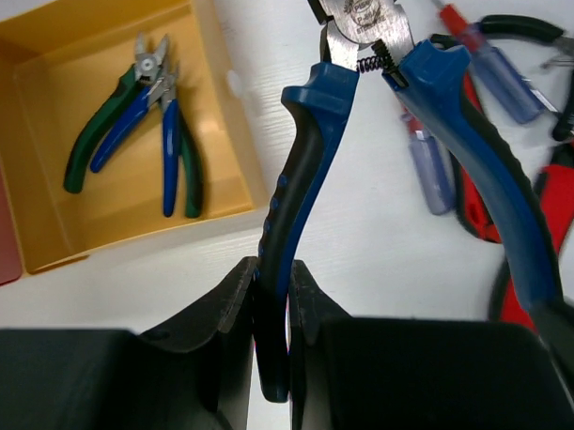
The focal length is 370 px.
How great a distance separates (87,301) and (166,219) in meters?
0.117

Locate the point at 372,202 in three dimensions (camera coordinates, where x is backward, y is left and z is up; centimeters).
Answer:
(-29.4, -6.8, 1.0)

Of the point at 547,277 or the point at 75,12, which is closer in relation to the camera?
the point at 547,277

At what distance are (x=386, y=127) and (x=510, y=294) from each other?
15.4cm

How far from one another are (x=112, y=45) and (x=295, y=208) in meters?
0.292

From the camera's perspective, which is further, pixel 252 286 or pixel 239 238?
pixel 239 238

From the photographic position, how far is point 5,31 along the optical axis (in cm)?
27.5

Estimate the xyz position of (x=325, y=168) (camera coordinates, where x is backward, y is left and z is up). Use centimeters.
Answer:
(-10.8, -1.1, 1.4)

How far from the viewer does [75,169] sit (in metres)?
0.310

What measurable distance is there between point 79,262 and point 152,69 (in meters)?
0.188

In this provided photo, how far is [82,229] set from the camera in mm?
328

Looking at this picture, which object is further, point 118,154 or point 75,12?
point 118,154

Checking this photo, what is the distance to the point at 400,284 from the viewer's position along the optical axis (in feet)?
0.971

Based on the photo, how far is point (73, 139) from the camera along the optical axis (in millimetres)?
324

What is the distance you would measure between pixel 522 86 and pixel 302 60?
0.161 metres

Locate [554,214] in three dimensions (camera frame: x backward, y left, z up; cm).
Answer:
(-25.9, -19.0, 0.0)

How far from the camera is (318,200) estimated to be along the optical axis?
0.986 ft

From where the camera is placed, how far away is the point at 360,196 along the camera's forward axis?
29.5 cm

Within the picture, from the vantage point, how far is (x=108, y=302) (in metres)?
0.337

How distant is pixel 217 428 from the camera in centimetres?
7.4

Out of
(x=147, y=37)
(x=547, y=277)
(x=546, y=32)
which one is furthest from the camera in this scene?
(x=147, y=37)

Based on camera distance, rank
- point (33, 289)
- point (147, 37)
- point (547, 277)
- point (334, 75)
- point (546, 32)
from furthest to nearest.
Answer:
point (33, 289) > point (147, 37) > point (546, 32) > point (547, 277) > point (334, 75)

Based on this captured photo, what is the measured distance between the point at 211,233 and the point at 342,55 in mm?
235
